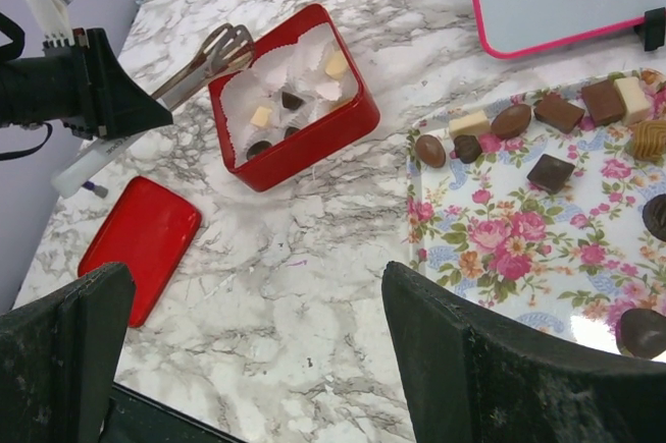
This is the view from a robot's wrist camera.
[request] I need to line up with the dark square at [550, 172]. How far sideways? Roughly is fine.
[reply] Right: 24 centimeters
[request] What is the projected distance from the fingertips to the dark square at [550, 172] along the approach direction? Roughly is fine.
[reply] 18 centimeters
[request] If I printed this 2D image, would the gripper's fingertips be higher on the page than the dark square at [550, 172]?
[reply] No
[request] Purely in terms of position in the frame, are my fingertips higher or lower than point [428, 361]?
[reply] Higher
